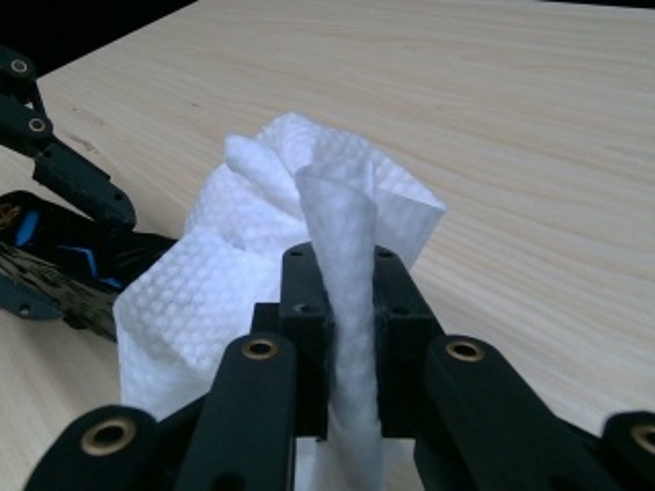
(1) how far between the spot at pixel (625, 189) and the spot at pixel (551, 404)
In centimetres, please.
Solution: About 12.1 cm.
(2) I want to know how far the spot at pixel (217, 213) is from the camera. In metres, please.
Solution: Close to 0.122 m.
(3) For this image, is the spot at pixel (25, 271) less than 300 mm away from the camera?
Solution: Yes.
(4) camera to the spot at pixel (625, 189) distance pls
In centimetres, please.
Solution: 21.8 cm, roughly.
